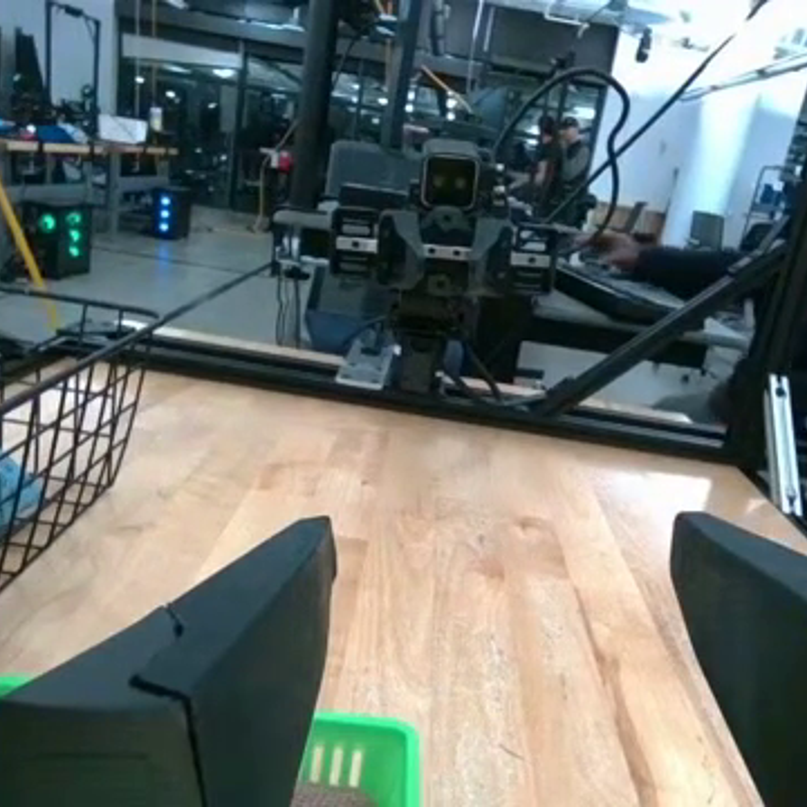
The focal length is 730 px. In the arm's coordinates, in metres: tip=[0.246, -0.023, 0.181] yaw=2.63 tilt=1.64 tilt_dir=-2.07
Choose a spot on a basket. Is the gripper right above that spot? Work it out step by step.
Basket: at (359, 747)
Going straight down, the gripper lands: below the image
Gap right in the image ≈ -0.014 m
Gap up in the image ≈ 0.116 m
Image right, in the arm's axes = (cos(yaw), sin(yaw)) = (cos(2.63), sin(2.63)) = (-0.872, 0.490)
Image up, in the arm's axes = (-sin(yaw), cos(yaw)) = (-0.490, -0.872)
Move = gap right × image right + gap up × image up = -0.014 × (-0.872, 0.490) + 0.116 × (-0.490, -0.872) = (-0.045, -0.108) m
Target = tip + move = (0.246, -0.023) + (-0.045, -0.108) = (0.201, -0.131) m
Distance to move = √((-0.045)² + (-0.108)²) = 0.117 m
Lined up (within 0.02 m)? 0.117 ≥ 0.02, so no
